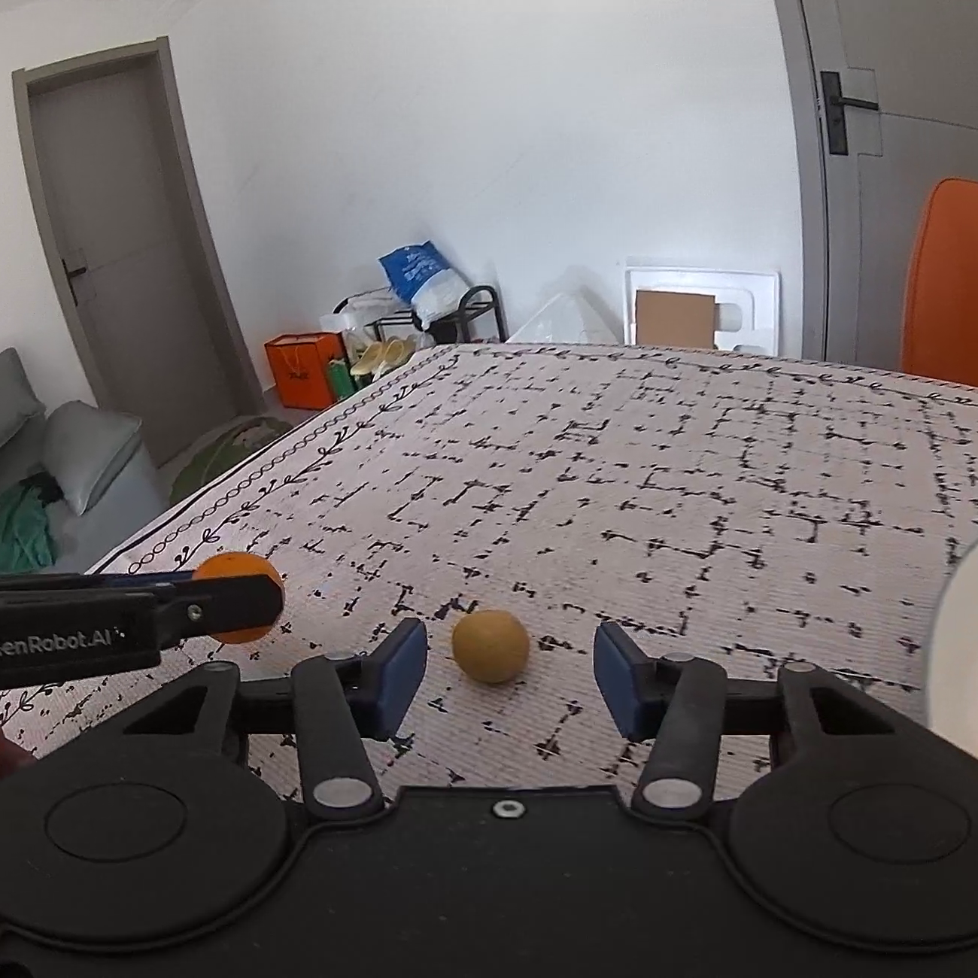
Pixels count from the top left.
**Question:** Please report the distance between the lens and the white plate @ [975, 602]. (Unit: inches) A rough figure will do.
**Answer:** 5 inches.

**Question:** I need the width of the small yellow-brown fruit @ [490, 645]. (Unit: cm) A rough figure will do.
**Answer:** 3 centimeters.

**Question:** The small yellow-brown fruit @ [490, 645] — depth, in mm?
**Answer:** 182 millimeters.

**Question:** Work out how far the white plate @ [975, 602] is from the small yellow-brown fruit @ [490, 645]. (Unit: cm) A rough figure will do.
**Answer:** 16 centimeters.

